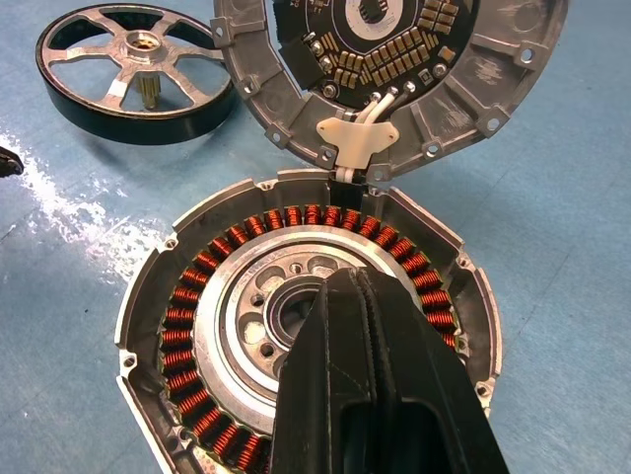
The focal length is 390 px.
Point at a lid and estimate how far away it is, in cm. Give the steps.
Location: (463, 61)
Edges: (239, 90), (527, 90)
Span in pixels = 527 − 239 = 288 px
Actual span ≈ 8.4 cm
Depth = focal length × actual span / span in pixels = 390 × 8.4 / 288 = 11.4 cm
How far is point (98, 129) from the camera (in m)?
0.168
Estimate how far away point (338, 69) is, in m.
0.120
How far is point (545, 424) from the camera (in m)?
0.119
